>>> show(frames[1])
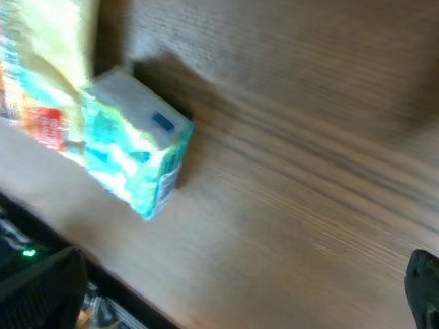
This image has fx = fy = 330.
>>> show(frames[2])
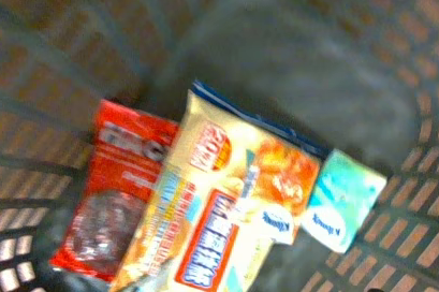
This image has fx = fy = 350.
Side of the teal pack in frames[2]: right.
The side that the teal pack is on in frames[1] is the left.
